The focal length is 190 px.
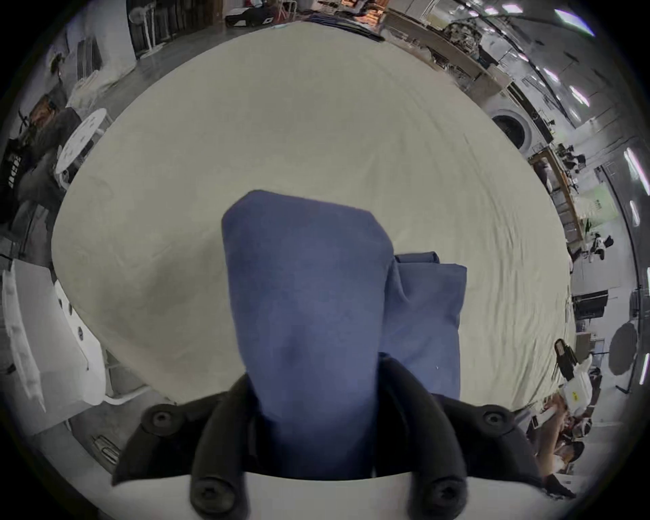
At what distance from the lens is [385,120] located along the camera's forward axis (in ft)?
0.80

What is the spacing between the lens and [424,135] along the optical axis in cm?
25.2

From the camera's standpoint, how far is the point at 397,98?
0.26m

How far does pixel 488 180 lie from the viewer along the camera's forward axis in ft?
0.97

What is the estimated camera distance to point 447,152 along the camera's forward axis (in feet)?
0.89

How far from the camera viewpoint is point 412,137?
0.25 m

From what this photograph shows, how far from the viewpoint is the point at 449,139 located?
27.7 cm

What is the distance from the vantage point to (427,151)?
258mm

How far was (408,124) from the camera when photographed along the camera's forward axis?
256 mm

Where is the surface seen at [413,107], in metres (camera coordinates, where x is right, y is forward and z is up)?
(0.167, 0.267, 0.291)

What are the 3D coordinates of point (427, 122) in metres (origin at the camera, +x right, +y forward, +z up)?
(0.190, 0.267, 0.257)
